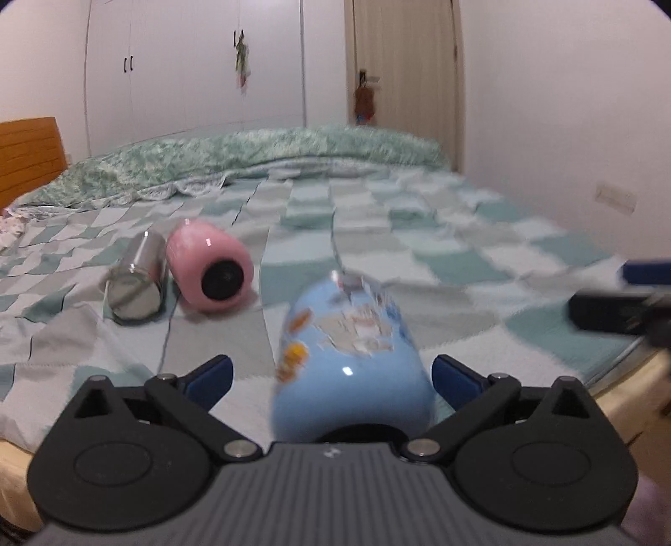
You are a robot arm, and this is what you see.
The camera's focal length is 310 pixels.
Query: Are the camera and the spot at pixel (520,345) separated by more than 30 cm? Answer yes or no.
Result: no
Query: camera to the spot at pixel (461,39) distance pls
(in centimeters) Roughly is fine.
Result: 179 cm
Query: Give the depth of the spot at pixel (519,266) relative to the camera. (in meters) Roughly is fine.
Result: 0.37 m
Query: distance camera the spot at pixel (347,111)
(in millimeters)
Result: 2008 mm
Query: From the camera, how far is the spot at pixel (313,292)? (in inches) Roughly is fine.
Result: 7 in
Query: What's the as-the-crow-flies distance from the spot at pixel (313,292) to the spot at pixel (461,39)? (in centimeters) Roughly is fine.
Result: 269 cm
